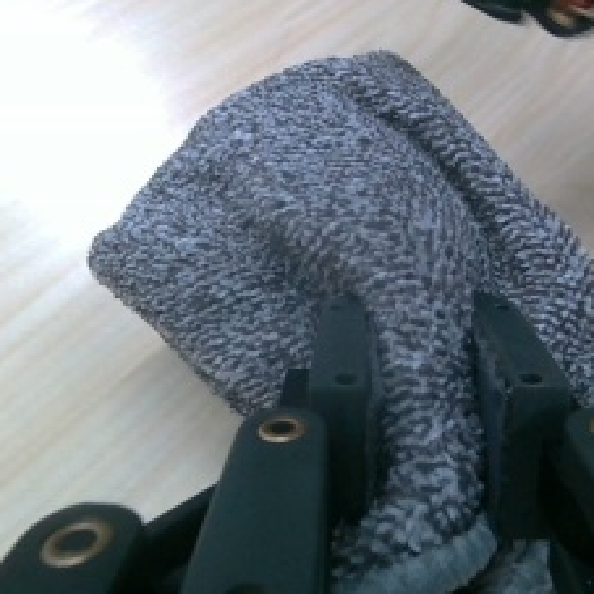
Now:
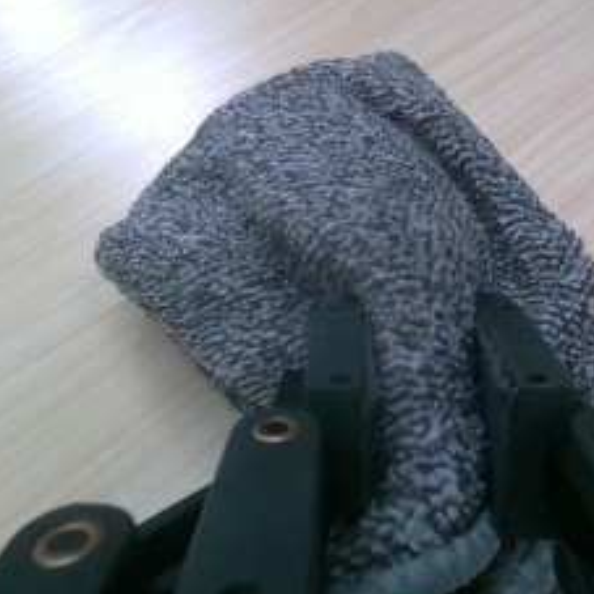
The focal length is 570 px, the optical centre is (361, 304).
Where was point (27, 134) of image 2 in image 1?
out of view
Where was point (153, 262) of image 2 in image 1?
moved
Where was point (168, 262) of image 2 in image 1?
moved
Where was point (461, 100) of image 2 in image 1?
hidden
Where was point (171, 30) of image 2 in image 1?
out of view
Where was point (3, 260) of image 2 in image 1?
out of view
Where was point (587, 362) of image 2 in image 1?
on the gripper
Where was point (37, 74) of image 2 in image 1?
out of view
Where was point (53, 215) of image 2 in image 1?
out of view
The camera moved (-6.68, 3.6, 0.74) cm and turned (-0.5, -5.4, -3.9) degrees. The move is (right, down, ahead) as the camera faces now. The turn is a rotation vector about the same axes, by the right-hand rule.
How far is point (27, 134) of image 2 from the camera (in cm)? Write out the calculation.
In image 1: out of view, so can't triangulate
Estimated depth ≈ 21.0 cm
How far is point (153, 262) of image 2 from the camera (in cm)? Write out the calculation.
In image 1: it moved, so can't triangulate
Estimated depth ≈ 10.3 cm
